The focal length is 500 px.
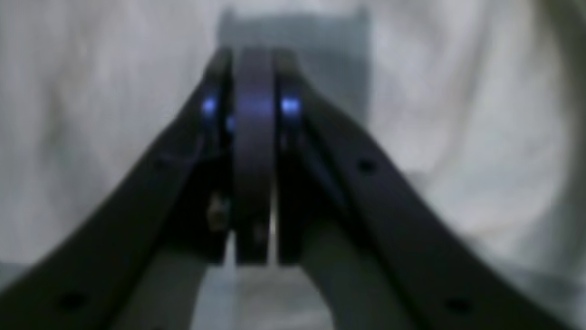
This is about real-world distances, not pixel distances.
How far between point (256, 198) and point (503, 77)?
9.0cm

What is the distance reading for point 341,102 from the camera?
0.143m

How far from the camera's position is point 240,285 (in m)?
0.159

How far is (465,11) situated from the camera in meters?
0.137

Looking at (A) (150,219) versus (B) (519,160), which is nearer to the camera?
(A) (150,219)

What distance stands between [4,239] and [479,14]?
0.504 ft

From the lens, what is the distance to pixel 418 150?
150mm

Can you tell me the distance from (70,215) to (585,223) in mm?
158

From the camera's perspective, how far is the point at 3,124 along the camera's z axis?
13.6 centimetres

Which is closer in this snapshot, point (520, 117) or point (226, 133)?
point (226, 133)

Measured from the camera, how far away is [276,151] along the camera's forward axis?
93 millimetres

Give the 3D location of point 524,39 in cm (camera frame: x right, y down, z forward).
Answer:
(6.4, -3.5, 14.0)

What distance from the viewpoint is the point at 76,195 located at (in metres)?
0.144

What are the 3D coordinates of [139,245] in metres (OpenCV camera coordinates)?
(-0.021, 0.011, 0.066)

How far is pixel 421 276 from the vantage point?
0.063 meters

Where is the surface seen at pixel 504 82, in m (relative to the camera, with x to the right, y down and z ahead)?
(0.060, -0.024, 0.145)

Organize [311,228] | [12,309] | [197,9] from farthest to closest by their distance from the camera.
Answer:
[197,9] → [311,228] → [12,309]

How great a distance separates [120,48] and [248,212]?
0.068 meters

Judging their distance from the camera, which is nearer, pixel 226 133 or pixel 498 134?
pixel 226 133

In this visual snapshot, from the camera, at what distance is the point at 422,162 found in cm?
15.1

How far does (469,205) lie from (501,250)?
0.020m

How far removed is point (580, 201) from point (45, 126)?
162mm

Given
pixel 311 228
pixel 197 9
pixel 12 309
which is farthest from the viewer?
pixel 197 9
